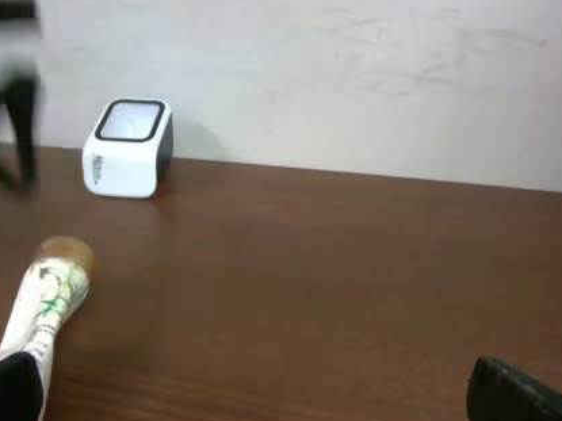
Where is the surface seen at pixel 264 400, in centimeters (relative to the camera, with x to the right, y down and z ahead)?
(-1.1, 12.6, 28.9)

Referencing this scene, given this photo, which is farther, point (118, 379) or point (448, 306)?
point (448, 306)

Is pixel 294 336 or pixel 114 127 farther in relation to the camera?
pixel 114 127

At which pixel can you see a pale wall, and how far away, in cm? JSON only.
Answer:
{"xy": [393, 69], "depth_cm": 56.6}

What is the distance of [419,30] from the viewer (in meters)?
0.543

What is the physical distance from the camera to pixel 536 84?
0.560 m

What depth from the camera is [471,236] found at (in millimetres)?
499

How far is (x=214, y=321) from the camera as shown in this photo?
351 millimetres

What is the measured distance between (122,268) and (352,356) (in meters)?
0.222

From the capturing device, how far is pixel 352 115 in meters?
0.598

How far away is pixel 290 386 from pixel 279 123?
0.394 meters

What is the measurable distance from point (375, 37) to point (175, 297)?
397mm

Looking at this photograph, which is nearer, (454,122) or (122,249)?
(122,249)

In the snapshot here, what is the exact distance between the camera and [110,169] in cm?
51.0

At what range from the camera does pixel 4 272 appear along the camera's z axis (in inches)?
15.15

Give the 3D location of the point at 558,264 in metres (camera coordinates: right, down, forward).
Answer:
(0.280, 0.055, 0.459)

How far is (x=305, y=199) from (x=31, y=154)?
1.121 feet

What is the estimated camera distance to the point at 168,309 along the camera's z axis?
0.359 metres
